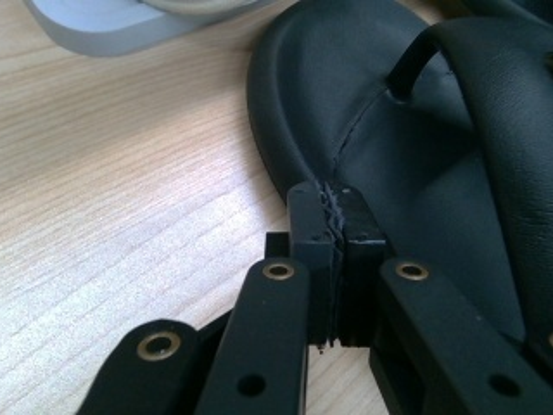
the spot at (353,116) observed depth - 0.14m
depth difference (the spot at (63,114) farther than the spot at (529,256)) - 0.04m
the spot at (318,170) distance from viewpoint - 0.12m
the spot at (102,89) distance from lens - 0.14m
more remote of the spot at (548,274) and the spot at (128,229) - the spot at (128,229)
